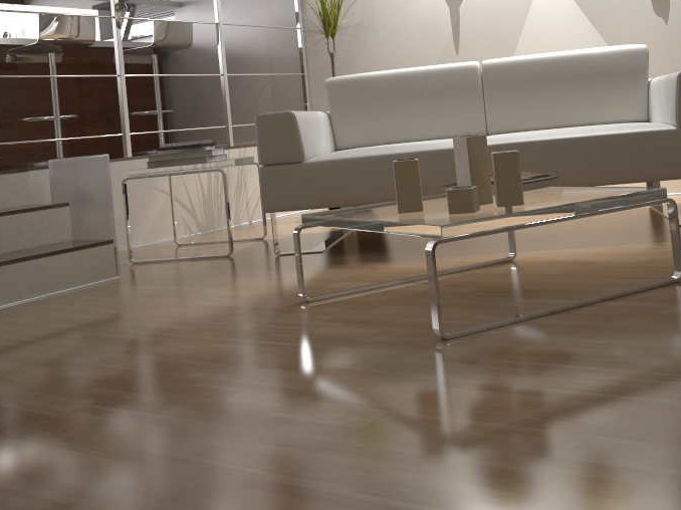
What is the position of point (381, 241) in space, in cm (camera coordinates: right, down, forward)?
(17, -6, 376)

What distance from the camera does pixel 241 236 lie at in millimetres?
4487

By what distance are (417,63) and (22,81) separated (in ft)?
7.99

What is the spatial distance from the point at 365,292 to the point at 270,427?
1135mm

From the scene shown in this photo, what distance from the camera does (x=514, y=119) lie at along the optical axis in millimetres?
3825

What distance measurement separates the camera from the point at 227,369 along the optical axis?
6.37 feet

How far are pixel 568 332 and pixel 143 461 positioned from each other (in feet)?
3.13

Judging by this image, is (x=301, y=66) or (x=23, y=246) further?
(x=301, y=66)

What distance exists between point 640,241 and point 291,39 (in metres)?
3.19

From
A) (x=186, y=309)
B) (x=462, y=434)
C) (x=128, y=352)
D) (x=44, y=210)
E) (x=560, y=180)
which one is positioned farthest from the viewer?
(x=44, y=210)

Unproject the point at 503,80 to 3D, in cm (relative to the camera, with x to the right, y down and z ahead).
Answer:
(73, -77, 384)

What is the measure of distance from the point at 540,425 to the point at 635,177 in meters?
2.00

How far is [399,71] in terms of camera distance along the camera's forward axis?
3.97 metres

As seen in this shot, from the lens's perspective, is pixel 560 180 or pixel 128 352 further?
pixel 560 180

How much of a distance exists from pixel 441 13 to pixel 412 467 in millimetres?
4047

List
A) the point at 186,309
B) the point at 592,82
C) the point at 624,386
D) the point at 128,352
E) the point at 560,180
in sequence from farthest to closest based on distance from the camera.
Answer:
the point at 592,82 → the point at 560,180 → the point at 186,309 → the point at 128,352 → the point at 624,386

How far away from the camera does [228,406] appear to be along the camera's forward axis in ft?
5.54

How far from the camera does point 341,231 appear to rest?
4.23m

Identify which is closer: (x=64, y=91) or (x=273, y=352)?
(x=273, y=352)

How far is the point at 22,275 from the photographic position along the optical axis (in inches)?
123

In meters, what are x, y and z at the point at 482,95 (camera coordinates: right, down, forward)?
(0.64, -0.70, 3.87)

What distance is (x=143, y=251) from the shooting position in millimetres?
4261

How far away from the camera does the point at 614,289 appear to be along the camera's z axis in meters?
2.34
